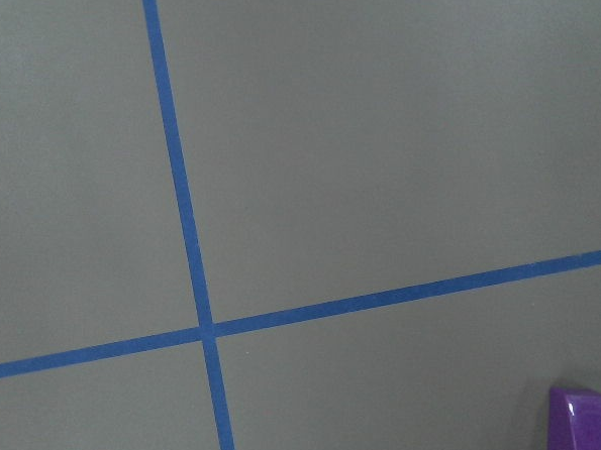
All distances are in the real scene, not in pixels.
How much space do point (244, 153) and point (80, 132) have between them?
0.122 metres

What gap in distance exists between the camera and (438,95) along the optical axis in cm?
34.3

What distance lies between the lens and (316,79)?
344 mm

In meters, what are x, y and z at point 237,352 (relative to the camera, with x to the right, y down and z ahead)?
(-0.044, 0.091, 0.331)

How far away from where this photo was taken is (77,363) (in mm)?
331

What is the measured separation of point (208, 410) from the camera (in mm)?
328

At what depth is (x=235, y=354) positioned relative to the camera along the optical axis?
0.331 metres

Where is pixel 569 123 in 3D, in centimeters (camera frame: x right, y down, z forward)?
(19.3, -7.3, 34.1)

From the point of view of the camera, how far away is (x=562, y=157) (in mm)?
339

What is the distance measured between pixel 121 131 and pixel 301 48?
0.144 m

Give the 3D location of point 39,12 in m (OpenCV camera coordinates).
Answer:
(-0.195, -0.159, 0.349)

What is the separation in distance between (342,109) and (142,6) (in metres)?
0.167

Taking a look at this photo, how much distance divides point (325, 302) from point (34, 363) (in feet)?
0.698

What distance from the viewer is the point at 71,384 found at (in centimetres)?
33.0

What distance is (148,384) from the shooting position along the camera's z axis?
329 mm

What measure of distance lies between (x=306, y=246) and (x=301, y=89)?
115mm

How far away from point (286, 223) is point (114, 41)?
0.185 metres

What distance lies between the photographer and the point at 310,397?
1.077 feet
